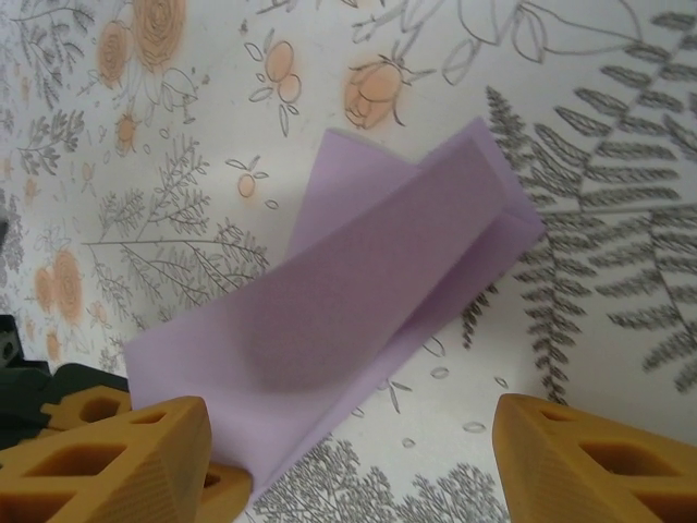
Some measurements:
Q: Find the depth of point column 123, row 458.
A: Judging by eye, point column 123, row 458 is 66 mm from the camera.
Q: Does point column 290, row 210 or point column 419, row 319 sit farther from the camera?
A: Of point column 290, row 210 and point column 419, row 319, the one sitting further away is point column 290, row 210.
Q: How far back from the lens is point column 426, row 82?
A: From the lens, point column 426, row 82 is about 106 mm away.
